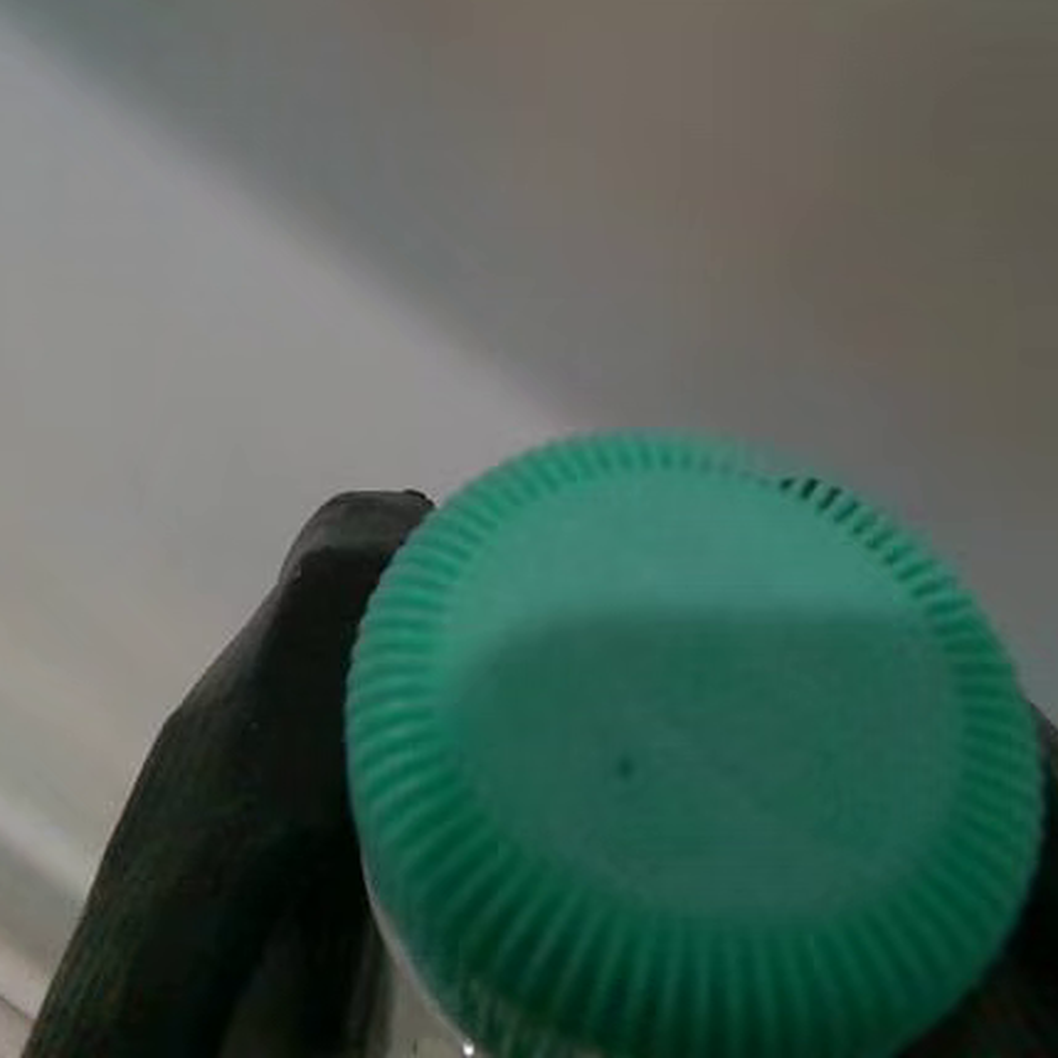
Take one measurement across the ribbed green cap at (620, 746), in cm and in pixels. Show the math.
True size: about 4.2 cm
Edges: (348, 746), (1037, 746)
Apparent size = 1037 - 348 = 689 px
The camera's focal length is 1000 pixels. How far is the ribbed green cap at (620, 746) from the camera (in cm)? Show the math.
Depth = focal length * true size / apparent size = 1000 * 4.2 / 689 = 6.1 cm
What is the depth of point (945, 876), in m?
0.059
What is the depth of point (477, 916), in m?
0.056
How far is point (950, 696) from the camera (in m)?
0.061
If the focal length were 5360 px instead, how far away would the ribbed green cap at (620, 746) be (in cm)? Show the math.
Depth = focal length * true size / apparent size = 5360 * 4.2 / 689 = 32.7 cm
